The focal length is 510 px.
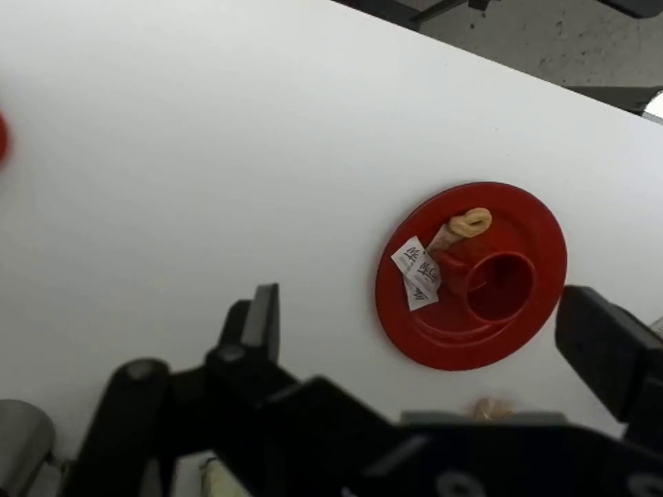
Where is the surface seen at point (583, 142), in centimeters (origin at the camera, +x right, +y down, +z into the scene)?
(31.1, -13.1, 63.4)

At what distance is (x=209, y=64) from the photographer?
0.533 meters

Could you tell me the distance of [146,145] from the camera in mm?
545

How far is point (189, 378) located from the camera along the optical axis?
11.3 centimetres

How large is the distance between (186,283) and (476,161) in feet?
1.238

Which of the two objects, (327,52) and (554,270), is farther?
(554,270)

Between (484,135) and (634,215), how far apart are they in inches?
9.61

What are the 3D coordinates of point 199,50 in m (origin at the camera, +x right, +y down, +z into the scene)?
(-0.138, -0.208, 0.527)

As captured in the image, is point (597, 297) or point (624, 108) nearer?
point (597, 297)

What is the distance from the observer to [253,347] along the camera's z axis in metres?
0.118

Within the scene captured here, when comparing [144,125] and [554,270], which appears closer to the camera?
[144,125]

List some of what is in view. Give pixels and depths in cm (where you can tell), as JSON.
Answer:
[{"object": "red cup", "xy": [501, 288], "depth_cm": 66.2}, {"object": "glossy red plate", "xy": [457, 354], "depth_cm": 68.9}, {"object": "ring-shaped biscuit", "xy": [471, 222]}]

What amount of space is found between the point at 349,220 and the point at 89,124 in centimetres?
30.5

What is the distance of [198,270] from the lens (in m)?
0.597

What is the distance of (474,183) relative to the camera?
24.36 inches

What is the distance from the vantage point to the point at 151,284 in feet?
1.940

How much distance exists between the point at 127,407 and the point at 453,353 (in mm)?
637

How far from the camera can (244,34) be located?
0.531m
